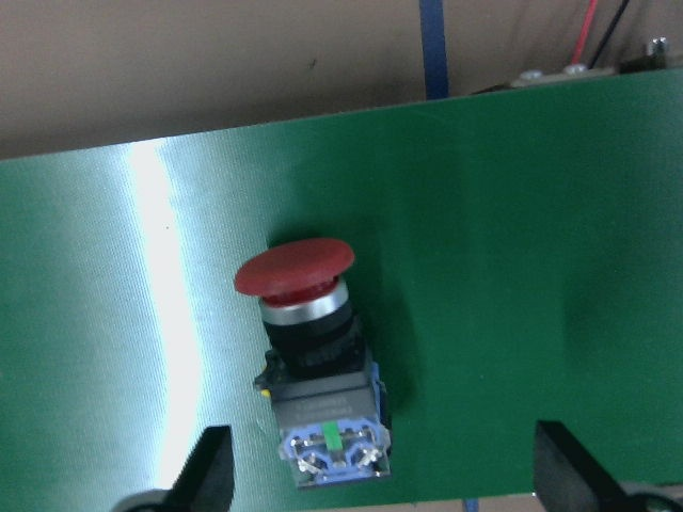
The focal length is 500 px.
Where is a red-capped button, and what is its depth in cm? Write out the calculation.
Position in the image: (297, 271)
Opposite edges: (234, 284), (354, 260)
Apparent size = sqrt((354 - 234)**2 + (284 - 260)**2) = 122 px
Physical size ~ 3.8 cm
Depth = focal length * physical size / apparent size = 500 * 3.8 / 122 = 15.6 cm
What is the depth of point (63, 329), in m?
0.189
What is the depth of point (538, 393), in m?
0.183
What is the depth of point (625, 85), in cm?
15.6
